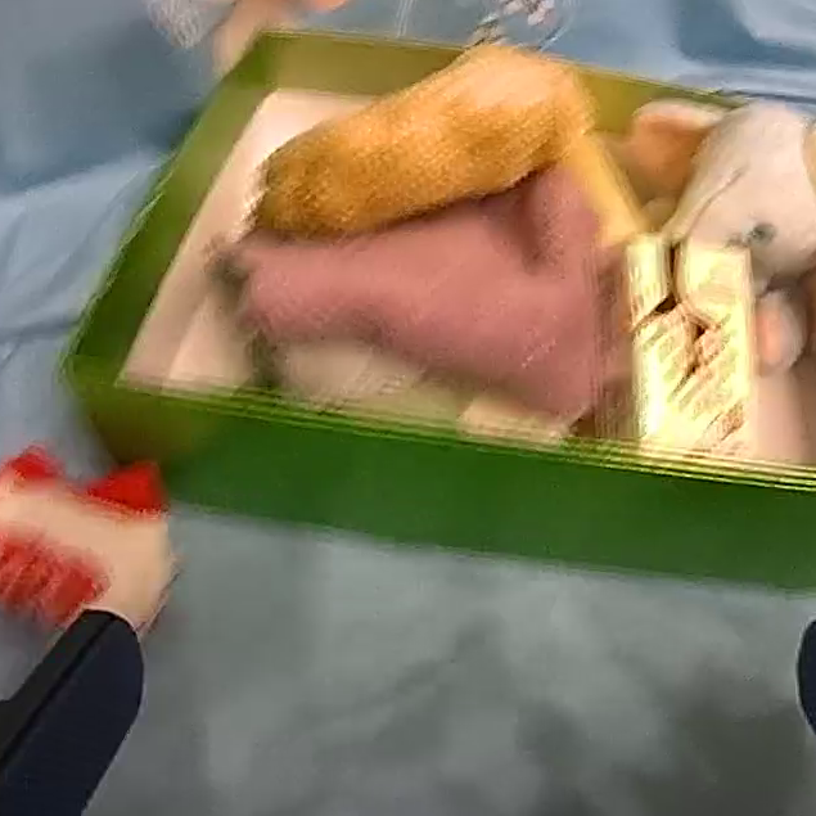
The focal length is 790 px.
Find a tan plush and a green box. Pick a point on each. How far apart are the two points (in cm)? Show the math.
Tan plush: at (427, 152), depth ≈ 21.4 cm
Green box: at (542, 499), depth ≈ 21.8 cm
Difference across the image ≈ 10.2 cm
Depth difference = 21.8 − 21.4 = 0.4 cm
Total distance = √(difference across the image² + depth difference²) = √(10.2² + 0.4²) = 10.2 cm
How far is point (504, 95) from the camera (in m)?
0.21
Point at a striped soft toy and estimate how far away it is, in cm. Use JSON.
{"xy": [43, 554], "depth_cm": 20.0}
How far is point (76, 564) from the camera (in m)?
0.20
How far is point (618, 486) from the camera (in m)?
0.21
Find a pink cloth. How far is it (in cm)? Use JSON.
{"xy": [440, 293], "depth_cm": 21.4}
